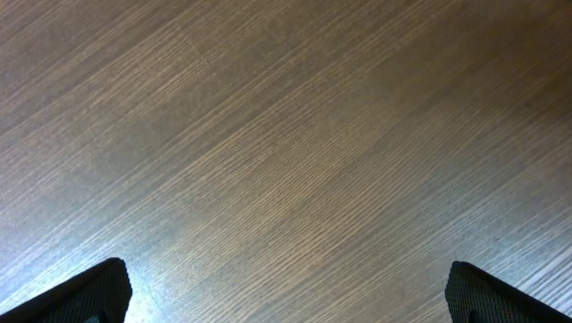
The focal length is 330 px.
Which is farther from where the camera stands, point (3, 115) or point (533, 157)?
point (3, 115)

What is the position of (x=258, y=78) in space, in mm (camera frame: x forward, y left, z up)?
(292, 25, 74)

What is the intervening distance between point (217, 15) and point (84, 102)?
0.481 feet

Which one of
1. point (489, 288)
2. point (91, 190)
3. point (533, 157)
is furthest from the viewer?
point (91, 190)

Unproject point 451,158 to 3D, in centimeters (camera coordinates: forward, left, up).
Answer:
(28.0, -14.3, 0.3)

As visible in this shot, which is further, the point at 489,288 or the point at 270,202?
the point at 270,202

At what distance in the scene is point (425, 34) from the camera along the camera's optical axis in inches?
11.16

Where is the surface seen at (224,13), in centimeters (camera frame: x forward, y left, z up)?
(29.4, 5.5, 13.4)

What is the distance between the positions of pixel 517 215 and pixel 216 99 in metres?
0.279

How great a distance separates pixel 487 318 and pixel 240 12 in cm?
29.0

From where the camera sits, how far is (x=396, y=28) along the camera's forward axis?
0.935 feet

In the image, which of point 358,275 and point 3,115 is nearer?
point 358,275

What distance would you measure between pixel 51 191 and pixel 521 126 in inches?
16.70

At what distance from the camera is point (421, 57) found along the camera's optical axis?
0.930ft

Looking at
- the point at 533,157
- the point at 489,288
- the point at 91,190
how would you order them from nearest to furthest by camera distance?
the point at 489,288 < the point at 533,157 < the point at 91,190

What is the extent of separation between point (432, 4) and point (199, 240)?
11.53 inches

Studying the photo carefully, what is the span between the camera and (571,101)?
0.275m

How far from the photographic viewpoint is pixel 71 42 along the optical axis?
0.302 metres

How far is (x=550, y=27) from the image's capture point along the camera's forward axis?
0.277 meters

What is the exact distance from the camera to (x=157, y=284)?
11.61 inches

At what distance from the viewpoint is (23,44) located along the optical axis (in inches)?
12.00

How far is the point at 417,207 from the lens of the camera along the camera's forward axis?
0.924 feet

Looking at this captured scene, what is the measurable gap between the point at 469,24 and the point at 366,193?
17.3cm
